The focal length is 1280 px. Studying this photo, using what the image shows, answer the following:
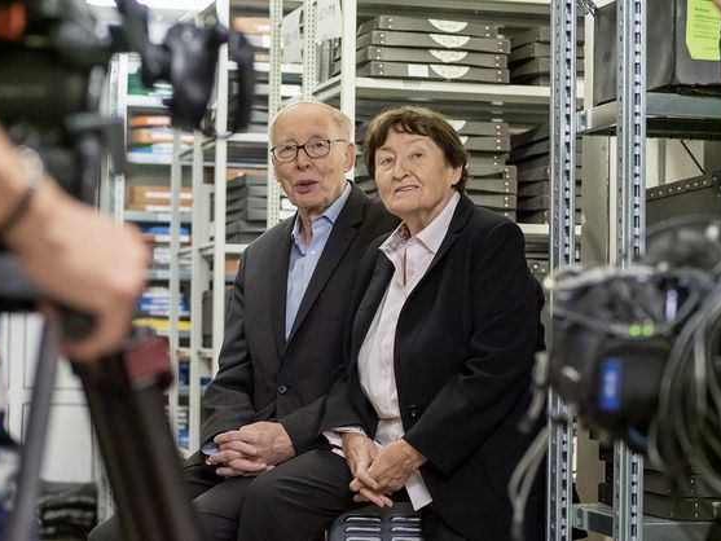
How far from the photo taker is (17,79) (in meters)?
1.03

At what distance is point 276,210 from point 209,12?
1.38 metres

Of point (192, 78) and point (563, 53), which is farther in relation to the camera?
point (563, 53)

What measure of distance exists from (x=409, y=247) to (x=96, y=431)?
198 centimetres

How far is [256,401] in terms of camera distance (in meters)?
3.28

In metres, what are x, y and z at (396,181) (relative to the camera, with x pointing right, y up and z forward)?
(0.09, 0.21, 3.08)

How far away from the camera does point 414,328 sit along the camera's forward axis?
2.90 m

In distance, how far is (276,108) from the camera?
4.53 m

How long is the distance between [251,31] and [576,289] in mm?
4605

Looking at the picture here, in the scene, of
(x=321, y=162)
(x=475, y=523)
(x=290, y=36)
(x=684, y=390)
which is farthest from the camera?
(x=290, y=36)

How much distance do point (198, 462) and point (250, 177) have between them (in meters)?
1.84

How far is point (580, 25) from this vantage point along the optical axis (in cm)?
427

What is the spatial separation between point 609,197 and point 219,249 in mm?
1934

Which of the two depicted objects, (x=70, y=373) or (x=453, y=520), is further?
(x=453, y=520)

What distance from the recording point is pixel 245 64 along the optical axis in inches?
47.1

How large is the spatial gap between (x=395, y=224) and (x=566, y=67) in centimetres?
71

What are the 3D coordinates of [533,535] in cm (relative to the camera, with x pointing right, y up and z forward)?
(39, -59, 286)

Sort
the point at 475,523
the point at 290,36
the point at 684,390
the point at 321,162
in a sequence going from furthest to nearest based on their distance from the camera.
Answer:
the point at 290,36 → the point at 321,162 → the point at 475,523 → the point at 684,390

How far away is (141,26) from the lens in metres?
1.14

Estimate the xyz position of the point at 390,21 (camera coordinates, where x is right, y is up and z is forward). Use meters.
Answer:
(0.09, 0.79, 4.07)

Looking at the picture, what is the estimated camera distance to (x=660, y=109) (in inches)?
104

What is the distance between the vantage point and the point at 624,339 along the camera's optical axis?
1039 mm

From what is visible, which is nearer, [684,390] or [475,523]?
[684,390]
